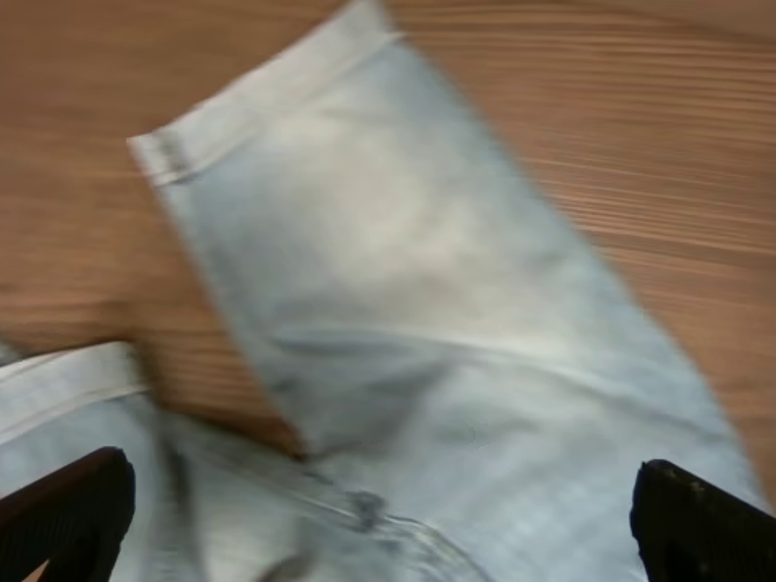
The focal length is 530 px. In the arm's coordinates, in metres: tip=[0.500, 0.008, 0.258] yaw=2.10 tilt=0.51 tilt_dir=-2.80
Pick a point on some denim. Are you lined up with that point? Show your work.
Denim: pixel (479, 385)
Going straight down, the gripper lands at: (343, 357)
Gap right in the picture: about 0.094 m
Gap up in the picture: about -0.019 m
Picture right, in the arm's axes = (cos(yaw), sin(yaw)) = (cos(2.10), sin(2.10)) = (-0.505, 0.863)
Picture up, in the arm's axes = (-sin(yaw), cos(yaw)) = (-0.863, -0.505)
Move = gap right * picture right + gap up * picture up = 0.094 * (-0.505, 0.863) + (-0.019) * (-0.863, -0.505) = (-0.031, 0.091) m
Goal = tip + move = (0.500, 0.008) + (-0.031, 0.091) = (0.469, 0.099) m
Distance to move = sqrt((-0.031)^2 + 0.091^2) = 0.096 m
Lined up (within 0.02 m)? 0.096 >= 0.02, so no
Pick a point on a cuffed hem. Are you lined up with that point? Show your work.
Cuffed hem: pixel (178, 151)
Going straight down, the gripper lands at: (343, 357)
Gap right in the picture: about -0.112 m
Gap up in the picture: about 0.136 m
Picture right, in the arm's axes = (cos(yaw), sin(yaw)) = (cos(2.10), sin(2.10)) = (-0.505, 0.863)
Picture up, in the arm's axes = (-sin(yaw), cos(yaw)) = (-0.863, -0.505)
Move = gap right * picture right + gap up * picture up = -0.112 * (-0.505, 0.863) + 0.136 * (-0.863, -0.505) = (-0.061, -0.165) m
Goal = tip + move = (0.500, 0.008) + (-0.061, -0.165) = (0.439, -0.157) m
Distance to move = sqrt((-0.061)^2 + (-0.165)^2) = 0.176 m
Lined up (within 0.02 m)? 0.176 >= 0.02, so no
